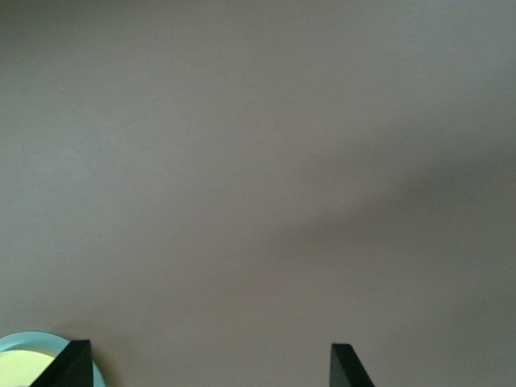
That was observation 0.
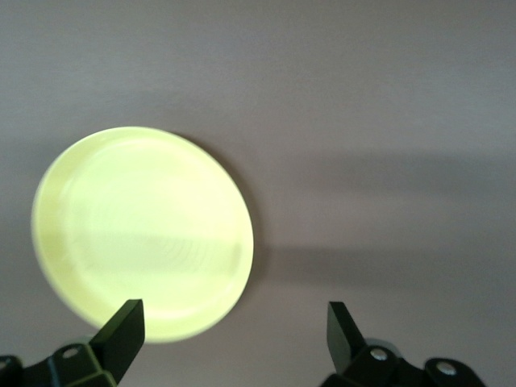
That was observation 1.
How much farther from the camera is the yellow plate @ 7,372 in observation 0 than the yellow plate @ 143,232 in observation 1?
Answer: 22.6 cm
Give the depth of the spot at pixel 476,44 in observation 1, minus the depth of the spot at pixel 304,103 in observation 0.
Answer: -25.4 cm
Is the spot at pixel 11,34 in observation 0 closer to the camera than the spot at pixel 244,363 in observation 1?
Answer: No
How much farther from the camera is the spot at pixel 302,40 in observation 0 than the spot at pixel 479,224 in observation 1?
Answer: 22.1 cm
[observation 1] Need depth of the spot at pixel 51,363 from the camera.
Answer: 10.1 cm
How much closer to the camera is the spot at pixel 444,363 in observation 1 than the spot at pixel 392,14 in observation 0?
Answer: 37.0 cm
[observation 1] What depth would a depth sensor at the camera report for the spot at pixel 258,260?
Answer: 27.0 cm
